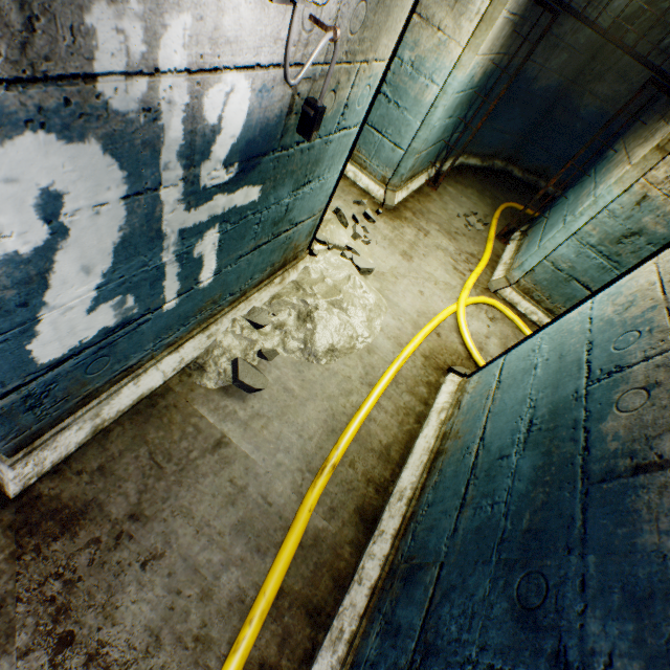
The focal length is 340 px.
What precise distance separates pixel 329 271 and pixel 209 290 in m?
1.22

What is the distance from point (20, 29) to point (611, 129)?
8576mm

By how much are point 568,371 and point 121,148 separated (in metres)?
1.97

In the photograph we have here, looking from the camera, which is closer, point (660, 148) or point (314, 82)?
point (314, 82)

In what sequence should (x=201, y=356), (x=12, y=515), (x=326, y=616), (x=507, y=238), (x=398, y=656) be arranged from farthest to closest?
(x=507, y=238) > (x=201, y=356) > (x=326, y=616) > (x=12, y=515) > (x=398, y=656)

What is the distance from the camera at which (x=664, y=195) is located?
2.87m

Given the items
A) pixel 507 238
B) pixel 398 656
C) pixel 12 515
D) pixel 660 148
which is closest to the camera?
pixel 398 656

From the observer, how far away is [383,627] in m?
1.46

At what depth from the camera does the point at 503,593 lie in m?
1.08

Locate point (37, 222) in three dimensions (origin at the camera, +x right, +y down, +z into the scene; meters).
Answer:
(-0.76, -0.29, 0.85)

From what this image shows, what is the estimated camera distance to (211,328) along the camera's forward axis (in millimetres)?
2191

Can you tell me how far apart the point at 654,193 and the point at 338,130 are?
9.63 ft

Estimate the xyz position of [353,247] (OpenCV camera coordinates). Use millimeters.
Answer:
(181, -865, 3316)

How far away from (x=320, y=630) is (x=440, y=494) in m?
0.89

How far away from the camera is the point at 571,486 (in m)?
1.15

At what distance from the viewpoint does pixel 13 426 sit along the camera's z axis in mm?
1302

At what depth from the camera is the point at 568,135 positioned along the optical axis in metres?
6.30

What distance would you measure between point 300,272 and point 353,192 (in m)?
1.79

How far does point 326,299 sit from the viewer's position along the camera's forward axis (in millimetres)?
2799

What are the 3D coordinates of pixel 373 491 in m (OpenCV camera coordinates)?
(0.24, 1.00, 2.13)

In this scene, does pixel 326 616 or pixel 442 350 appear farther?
pixel 442 350

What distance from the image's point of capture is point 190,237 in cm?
141

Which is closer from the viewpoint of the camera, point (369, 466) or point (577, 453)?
point (577, 453)
